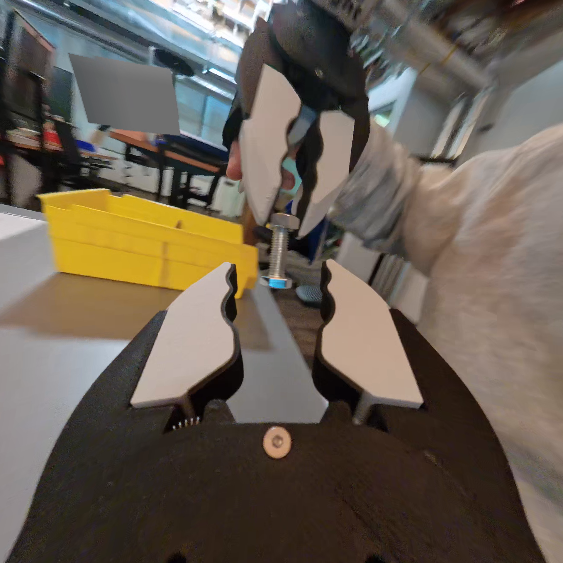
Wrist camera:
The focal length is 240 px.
How much distance separates the camera from pixel [388, 67]? Roughly is fine. Spell it out. Two hundred seventy-eight centimetres
Determine whether pixel [176, 340] or pixel [533, 125] is closer to the camera. Pixel [176, 340]
What's the length of the vector from pixel [528, 89] to pixel [269, 231]? Roughly is fine. Spell it out. Two hundred sixty-four centimetres
Please tell me the depth of pixel [251, 549] as seen from the camera. Roughly is fine. Spell it out. Four centimetres
pixel [269, 231] or pixel [299, 213] nearer to camera Pixel [299, 213]
